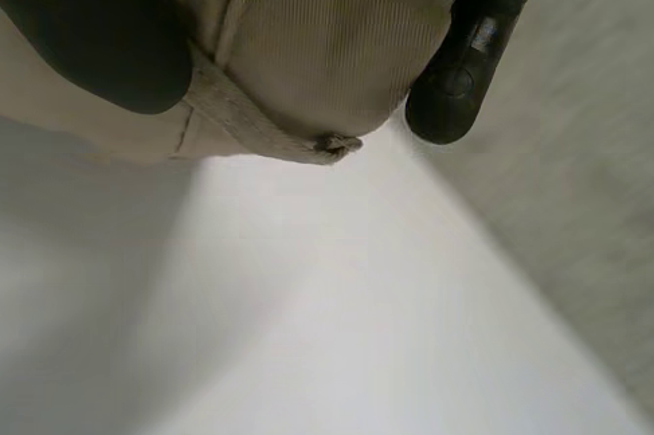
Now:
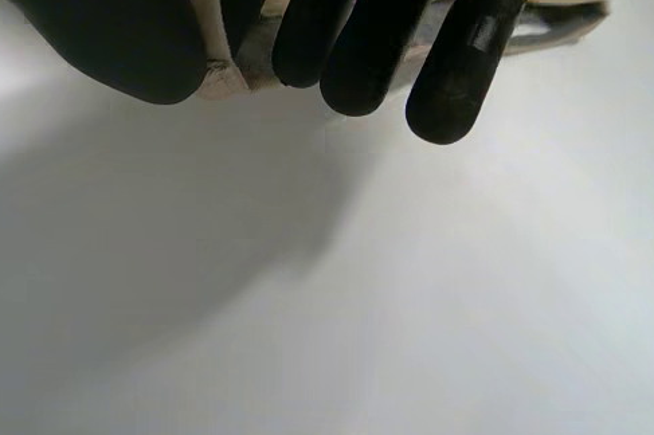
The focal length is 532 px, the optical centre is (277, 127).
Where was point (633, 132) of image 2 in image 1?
[462, 434]
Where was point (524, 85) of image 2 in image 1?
[359, 396]
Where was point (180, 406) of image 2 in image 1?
out of view
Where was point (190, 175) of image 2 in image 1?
out of view
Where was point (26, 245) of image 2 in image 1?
out of view
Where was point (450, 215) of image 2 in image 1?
out of view
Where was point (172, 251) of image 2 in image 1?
out of view
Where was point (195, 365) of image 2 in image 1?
out of view
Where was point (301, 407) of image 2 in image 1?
out of view
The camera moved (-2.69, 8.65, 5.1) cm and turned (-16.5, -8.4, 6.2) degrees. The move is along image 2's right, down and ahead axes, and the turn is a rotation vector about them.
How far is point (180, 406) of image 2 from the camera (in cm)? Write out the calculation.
In image 1: out of view, so can't triangulate
Estimated depth: about 12.8 cm
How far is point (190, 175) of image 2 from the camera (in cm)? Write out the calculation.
In image 1: out of view, so can't triangulate
Estimated depth: about 16.6 cm
